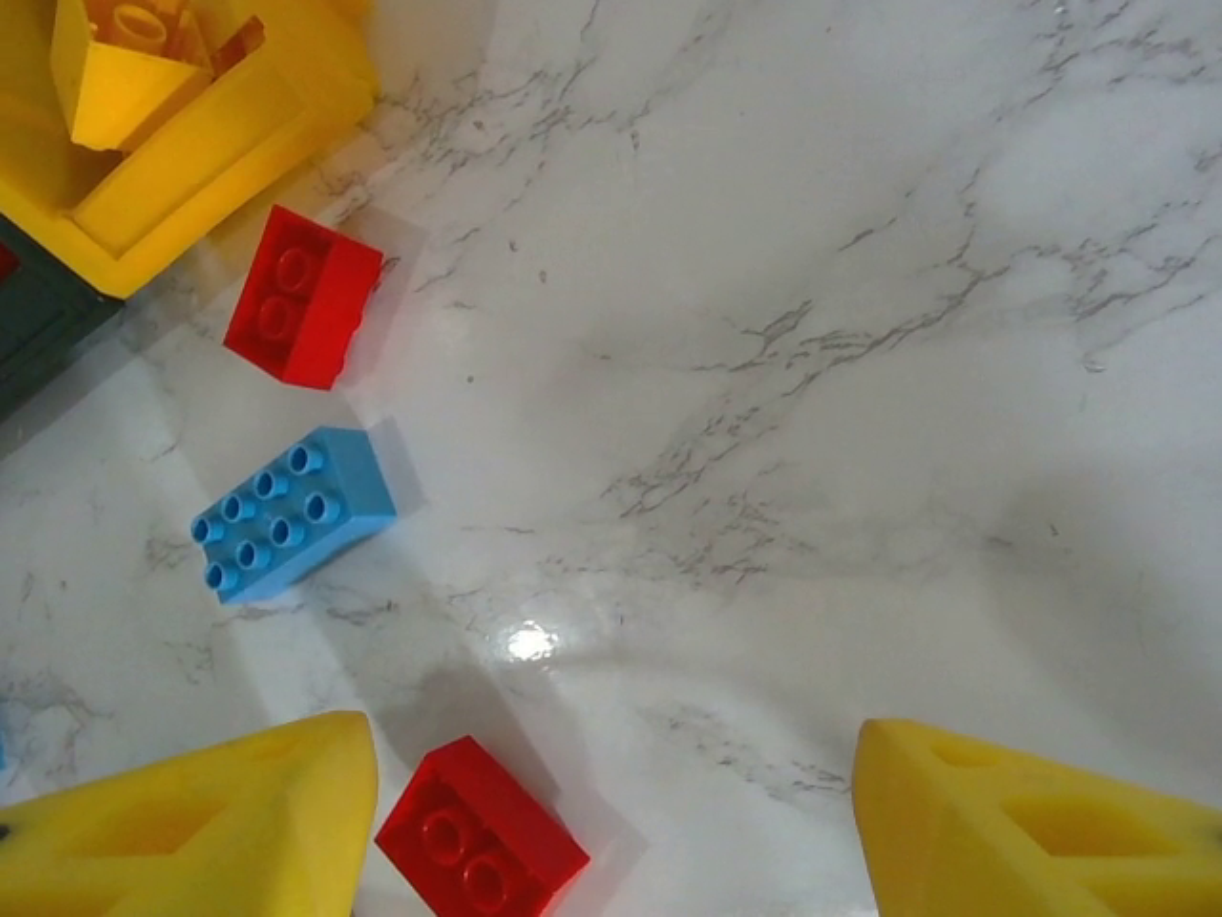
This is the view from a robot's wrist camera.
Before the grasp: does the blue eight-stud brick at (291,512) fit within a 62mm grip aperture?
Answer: yes
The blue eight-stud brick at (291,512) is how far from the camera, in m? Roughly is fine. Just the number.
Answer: 0.23
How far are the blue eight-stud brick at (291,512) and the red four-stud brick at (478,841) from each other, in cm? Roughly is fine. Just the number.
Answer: 11
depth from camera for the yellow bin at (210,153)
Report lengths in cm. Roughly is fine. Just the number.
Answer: 22
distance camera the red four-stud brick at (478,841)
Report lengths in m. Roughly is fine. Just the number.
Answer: 0.19
